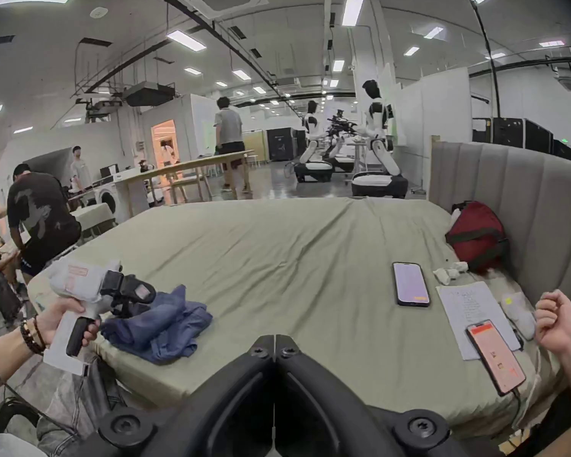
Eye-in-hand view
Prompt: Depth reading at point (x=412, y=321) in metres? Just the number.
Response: 0.353

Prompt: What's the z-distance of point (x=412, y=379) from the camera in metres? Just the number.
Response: 0.241

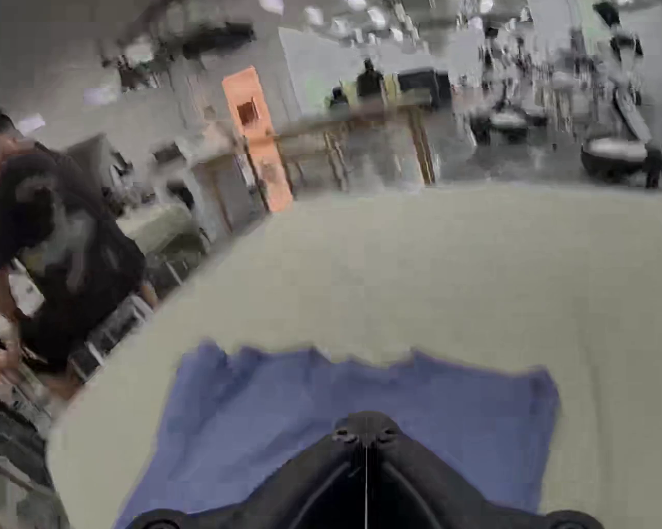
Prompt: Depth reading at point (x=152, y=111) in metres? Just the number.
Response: 5.804

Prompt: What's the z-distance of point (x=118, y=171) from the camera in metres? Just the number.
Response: 4.434

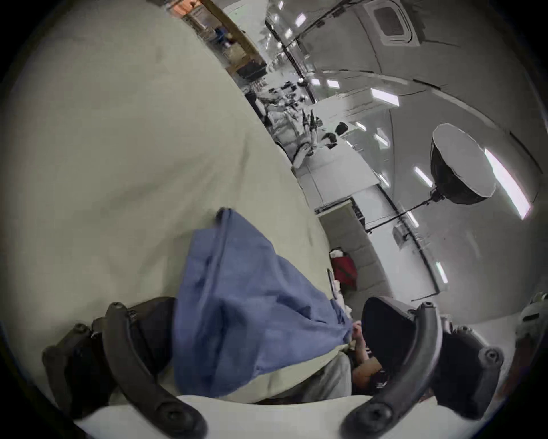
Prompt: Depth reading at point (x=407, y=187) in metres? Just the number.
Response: 6.211

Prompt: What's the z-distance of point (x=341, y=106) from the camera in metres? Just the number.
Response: 4.681

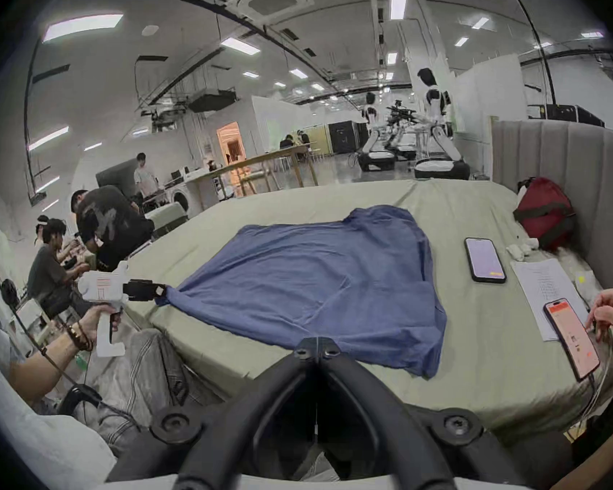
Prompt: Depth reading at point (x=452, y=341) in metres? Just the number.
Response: 0.225

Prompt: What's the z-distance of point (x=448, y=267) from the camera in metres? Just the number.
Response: 0.362

